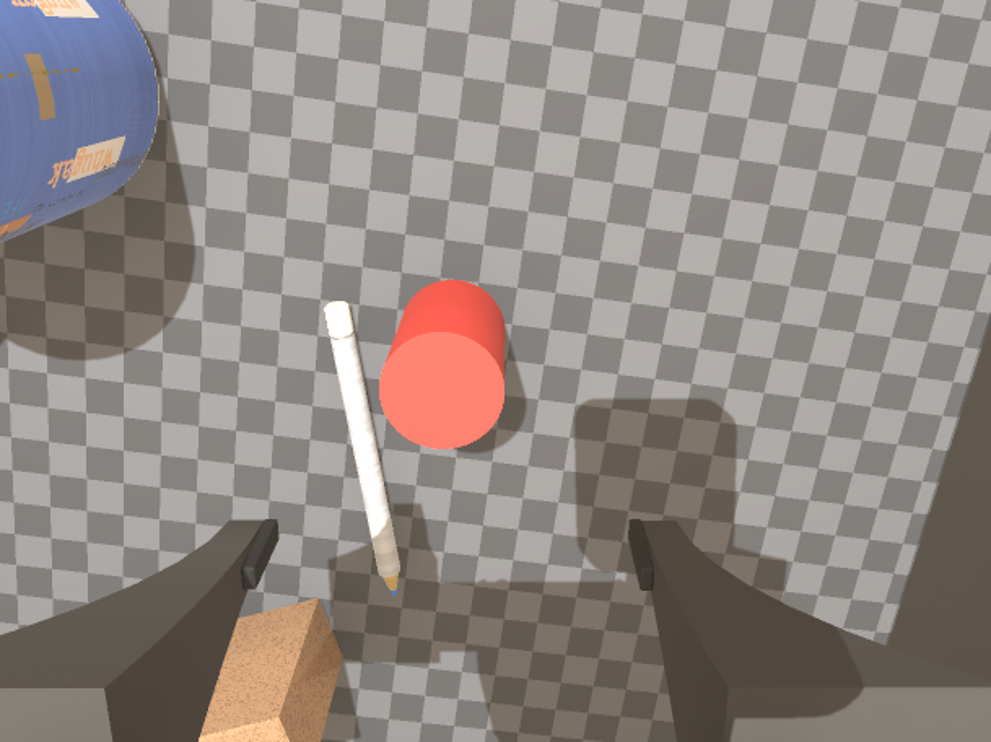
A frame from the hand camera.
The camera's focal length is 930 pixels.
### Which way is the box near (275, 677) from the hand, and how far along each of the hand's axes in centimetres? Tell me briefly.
The box near (275, 677) is 6.3 centimetres to the left, 10.3 centimetres down and 9.1 centimetres forward.

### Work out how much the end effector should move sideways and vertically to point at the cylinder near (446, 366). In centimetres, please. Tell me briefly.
Go 0.6 centimetres to the left and 0.5 centimetres up.

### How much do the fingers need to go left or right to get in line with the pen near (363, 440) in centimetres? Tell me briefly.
3.7 centimetres to the left.

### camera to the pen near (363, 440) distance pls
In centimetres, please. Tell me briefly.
Approximately 30.5 centimetres.

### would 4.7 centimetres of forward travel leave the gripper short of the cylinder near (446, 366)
yes

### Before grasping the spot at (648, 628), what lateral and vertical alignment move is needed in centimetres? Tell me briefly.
6.1 centimetres to the right and 11.6 centimetres down to line up with the spot at (648, 628).

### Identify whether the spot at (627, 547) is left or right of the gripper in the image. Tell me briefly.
Right, no doubt.

